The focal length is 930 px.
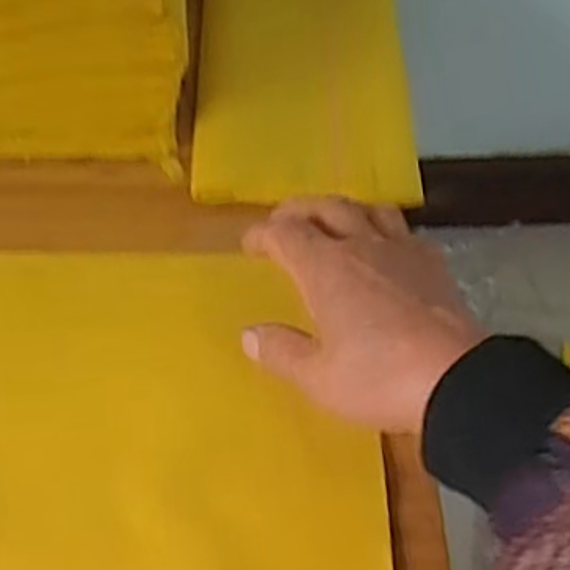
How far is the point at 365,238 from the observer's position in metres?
0.39

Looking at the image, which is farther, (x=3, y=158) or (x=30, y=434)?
(x=3, y=158)

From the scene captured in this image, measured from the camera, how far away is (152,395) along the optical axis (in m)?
0.44

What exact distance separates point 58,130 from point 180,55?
0.09 meters

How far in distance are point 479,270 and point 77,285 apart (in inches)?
27.83

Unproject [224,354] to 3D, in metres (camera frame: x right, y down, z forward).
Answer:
(-0.029, 0.034, 0.448)

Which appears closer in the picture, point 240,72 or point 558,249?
point 240,72

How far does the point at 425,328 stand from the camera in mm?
346

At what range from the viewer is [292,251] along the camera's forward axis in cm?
38.8

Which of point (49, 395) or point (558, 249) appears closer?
point (49, 395)

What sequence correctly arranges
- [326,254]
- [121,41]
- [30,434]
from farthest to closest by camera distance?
[121,41] → [30,434] → [326,254]

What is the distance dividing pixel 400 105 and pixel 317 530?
275 mm

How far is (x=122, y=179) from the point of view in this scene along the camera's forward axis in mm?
523

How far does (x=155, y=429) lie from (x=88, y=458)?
3.3 cm

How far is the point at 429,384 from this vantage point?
0.34 meters

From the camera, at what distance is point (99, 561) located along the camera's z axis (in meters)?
0.39

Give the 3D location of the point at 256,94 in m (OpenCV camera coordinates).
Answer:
(-0.017, -0.114, 0.555)

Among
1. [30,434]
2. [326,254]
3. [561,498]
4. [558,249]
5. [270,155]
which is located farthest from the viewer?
[558,249]

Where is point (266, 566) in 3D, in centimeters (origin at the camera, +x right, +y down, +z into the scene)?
(-0.8, 11.9, 39.0)

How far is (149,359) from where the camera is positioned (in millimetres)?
448

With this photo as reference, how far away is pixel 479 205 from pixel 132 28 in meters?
0.73

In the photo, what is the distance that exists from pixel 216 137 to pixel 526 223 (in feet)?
2.30

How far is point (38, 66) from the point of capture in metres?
0.48
